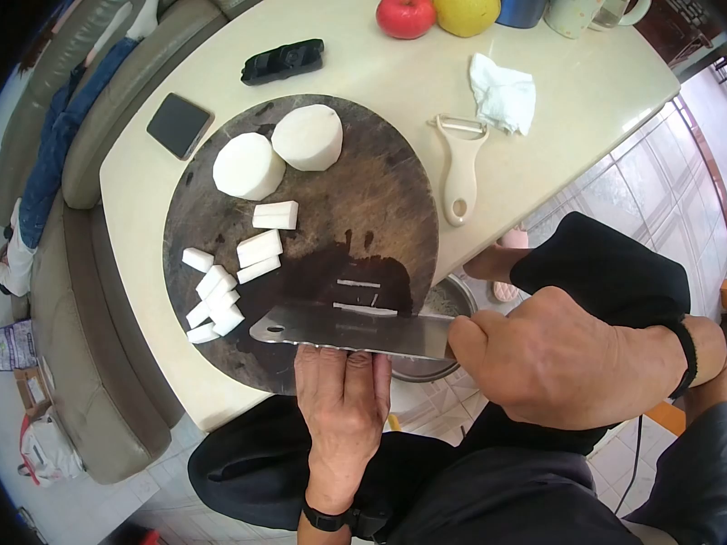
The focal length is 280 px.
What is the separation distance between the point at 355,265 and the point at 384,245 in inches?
1.19

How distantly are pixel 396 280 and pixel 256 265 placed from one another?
0.410ft

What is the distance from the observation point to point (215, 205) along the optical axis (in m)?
0.269

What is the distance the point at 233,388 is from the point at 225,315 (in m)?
0.119

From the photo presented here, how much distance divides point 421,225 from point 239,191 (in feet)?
0.529

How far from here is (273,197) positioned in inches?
10.08

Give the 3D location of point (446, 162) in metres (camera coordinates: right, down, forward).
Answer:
(0.086, -0.118, 0.270)

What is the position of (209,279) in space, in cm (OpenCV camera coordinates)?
(-15.7, 0.6, 25.4)

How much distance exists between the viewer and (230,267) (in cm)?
26.6

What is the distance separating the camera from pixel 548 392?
103mm

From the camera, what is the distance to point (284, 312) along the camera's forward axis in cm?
25.5

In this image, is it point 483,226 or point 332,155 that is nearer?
point 332,155

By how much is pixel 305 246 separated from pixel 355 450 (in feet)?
0.602

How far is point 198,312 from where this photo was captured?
0.257m

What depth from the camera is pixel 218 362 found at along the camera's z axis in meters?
0.266

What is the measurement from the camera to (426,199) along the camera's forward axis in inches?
9.11

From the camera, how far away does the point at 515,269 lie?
1.368ft

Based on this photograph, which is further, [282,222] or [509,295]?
[509,295]

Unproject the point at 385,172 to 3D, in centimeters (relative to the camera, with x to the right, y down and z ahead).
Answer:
(1.9, -8.9, 23.7)

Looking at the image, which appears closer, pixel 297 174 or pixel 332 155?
pixel 332 155

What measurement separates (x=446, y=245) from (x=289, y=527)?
41.1 cm
